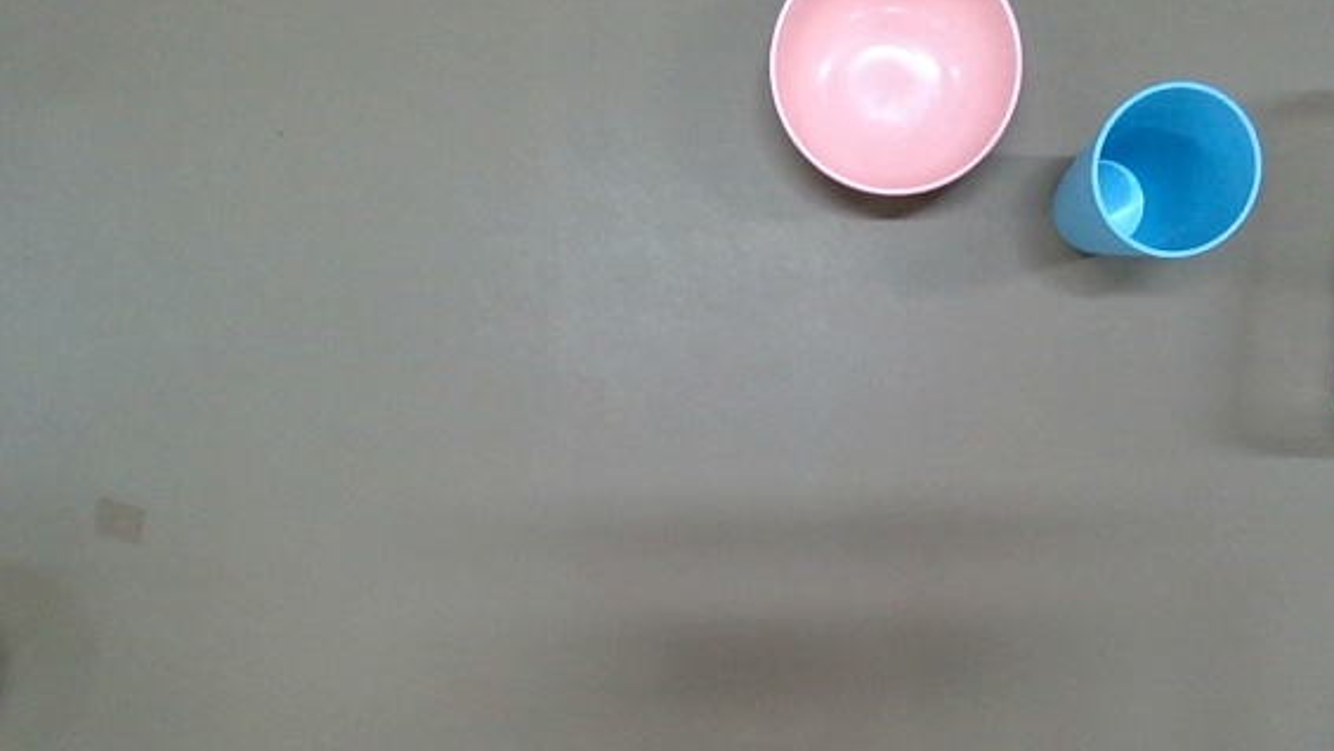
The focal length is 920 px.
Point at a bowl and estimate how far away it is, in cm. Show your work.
Position in the image: (893, 41)
Endpoints: (770, 63), (1021, 63)
Apparent size = 1021 − 770 = 251 px
Real size ≈ 13.6 cm
Distance = focal length × real size / apparent size = 920 × 13.6 / 251 = 49.8 cm
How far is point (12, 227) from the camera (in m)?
0.548
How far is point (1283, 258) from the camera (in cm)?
55.1
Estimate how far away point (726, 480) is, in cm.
56.6
